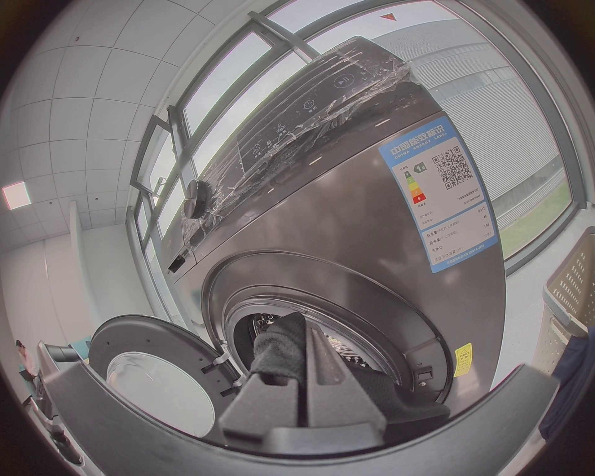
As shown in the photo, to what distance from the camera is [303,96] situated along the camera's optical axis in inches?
4.75

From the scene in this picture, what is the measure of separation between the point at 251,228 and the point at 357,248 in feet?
0.381

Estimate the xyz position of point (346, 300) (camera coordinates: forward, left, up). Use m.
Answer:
(0.154, -0.050, -0.065)

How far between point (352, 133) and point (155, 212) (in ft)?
10.087

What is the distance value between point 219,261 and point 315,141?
8.00 inches

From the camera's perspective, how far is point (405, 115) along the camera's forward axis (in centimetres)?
9.2

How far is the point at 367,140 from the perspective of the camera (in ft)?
0.359

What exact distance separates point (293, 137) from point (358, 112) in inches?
2.31

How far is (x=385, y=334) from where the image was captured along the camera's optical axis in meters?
0.142

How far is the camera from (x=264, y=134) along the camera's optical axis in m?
0.146

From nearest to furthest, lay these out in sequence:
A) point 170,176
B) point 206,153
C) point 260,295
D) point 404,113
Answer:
point 404,113 < point 260,295 < point 206,153 < point 170,176

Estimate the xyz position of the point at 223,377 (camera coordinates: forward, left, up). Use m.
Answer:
(0.273, 0.170, -0.320)

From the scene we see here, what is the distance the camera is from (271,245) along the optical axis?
17.3 centimetres

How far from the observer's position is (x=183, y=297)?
1.120 ft

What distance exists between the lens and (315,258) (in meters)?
0.154

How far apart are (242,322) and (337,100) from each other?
367 millimetres

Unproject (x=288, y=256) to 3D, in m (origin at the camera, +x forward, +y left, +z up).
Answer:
(0.171, 0.010, -0.020)

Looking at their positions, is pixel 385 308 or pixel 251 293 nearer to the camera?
pixel 385 308

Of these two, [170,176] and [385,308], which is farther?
[170,176]

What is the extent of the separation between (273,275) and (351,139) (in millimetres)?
164

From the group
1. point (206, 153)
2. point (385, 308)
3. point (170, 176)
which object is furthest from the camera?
point (170, 176)

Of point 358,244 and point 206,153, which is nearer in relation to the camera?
point 358,244

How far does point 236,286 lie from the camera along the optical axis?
233 mm
